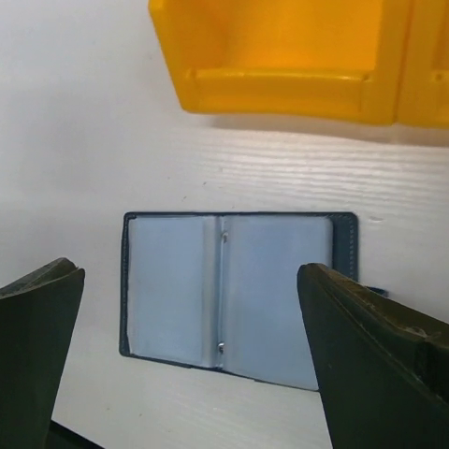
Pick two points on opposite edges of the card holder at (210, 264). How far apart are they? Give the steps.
Actual span ≈ 10.1 cm
Edge pixels: (236, 374), (240, 213)
Span in pixels = sqrt((240 - 236)^2 + (374 - 213)^2) = 161 px
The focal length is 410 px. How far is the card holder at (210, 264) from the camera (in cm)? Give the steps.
Depth = focal length * actual span / span in pixels = 410 * 10.1 / 161 = 25.7 cm
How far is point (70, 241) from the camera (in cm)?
31.8
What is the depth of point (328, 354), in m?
0.117
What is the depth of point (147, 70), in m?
0.293
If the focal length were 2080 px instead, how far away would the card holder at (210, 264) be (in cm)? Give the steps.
Depth = focal length * actual span / span in pixels = 2080 * 10.1 / 161 = 130.5 cm
